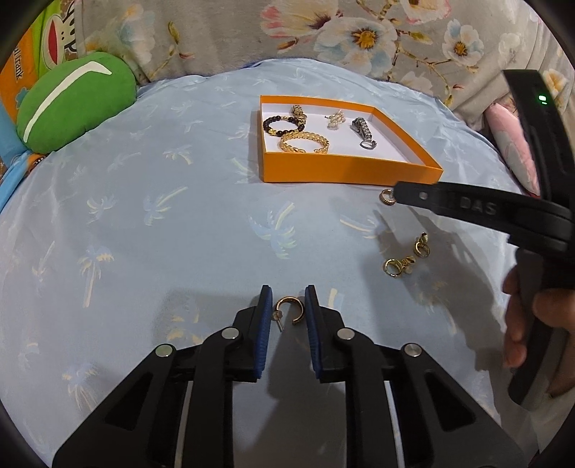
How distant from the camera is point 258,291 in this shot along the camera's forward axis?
0.431 feet

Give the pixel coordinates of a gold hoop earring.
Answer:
[289,311]

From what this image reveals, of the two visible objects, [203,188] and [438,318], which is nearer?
[438,318]

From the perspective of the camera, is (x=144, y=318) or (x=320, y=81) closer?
(x=144, y=318)

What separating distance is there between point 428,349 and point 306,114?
35.8cm

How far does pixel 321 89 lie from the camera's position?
1.308 feet

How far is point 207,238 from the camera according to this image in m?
0.153

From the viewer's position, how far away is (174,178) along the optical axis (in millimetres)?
196

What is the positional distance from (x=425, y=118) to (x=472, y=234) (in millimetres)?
358

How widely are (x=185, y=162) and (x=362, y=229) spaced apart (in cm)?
19.2

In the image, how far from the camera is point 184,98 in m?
0.338

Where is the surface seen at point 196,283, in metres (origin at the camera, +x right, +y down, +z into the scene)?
(-0.058, 0.032, 0.129)

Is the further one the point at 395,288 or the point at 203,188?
the point at 203,188

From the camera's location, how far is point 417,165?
7.75 inches

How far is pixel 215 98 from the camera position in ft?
1.127

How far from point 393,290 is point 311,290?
66 millimetres

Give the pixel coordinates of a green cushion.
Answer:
(72, 100)

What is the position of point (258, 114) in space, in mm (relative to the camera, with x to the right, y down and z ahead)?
(-46, -191, 315)

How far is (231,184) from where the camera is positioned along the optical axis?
19.5cm

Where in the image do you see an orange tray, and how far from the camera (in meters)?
(344,169), 0.196 meters
